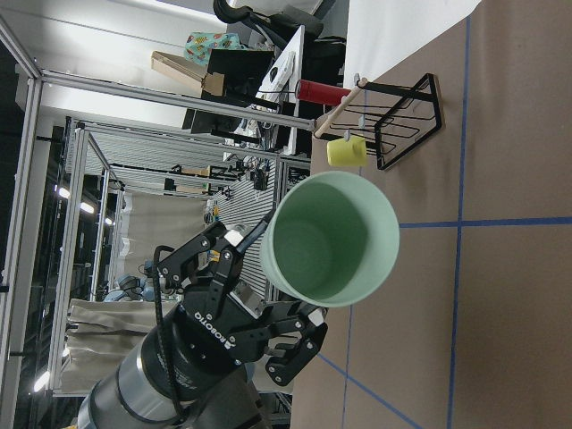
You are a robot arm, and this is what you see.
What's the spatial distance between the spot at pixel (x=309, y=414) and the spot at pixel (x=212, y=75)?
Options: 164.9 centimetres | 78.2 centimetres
164.9 centimetres
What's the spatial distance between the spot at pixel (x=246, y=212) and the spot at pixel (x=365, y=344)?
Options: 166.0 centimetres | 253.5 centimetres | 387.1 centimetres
166.0 centimetres
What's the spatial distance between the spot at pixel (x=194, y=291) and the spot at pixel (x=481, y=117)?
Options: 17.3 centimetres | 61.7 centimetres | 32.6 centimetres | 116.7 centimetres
61.7 centimetres
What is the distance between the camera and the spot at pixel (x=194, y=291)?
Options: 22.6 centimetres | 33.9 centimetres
33.9 centimetres
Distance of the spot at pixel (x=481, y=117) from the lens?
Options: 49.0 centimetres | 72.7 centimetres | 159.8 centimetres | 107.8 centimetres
72.7 centimetres
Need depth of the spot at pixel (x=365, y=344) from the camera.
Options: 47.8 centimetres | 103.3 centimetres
103.3 centimetres
